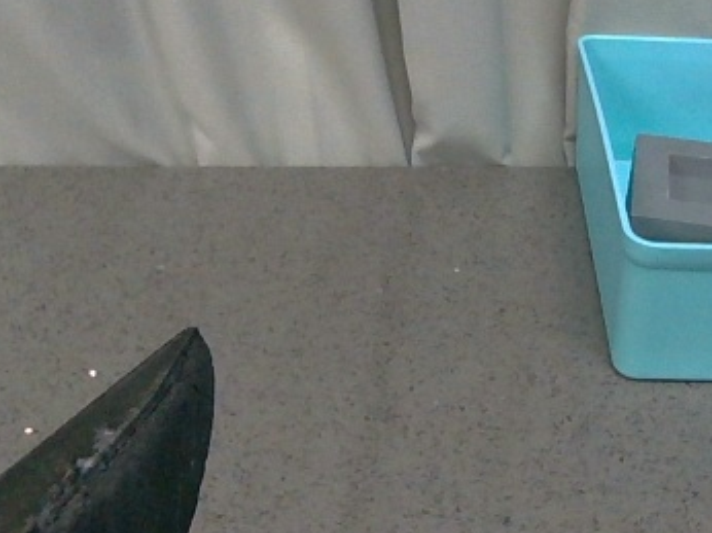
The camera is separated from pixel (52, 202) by 60.8 cm.
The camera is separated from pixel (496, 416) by 42.9 cm.
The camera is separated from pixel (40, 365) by 48.2 cm.
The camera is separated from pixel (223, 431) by 43.7 cm.
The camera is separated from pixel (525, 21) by 55.7 cm.
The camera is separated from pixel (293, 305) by 50.8 cm.
